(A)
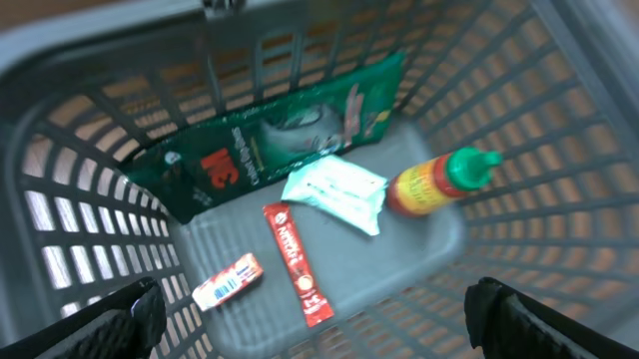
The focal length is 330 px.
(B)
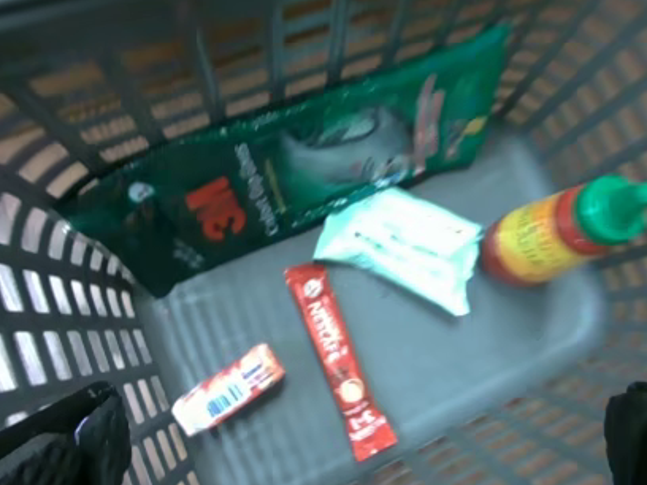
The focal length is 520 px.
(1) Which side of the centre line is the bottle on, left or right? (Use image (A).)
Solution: right
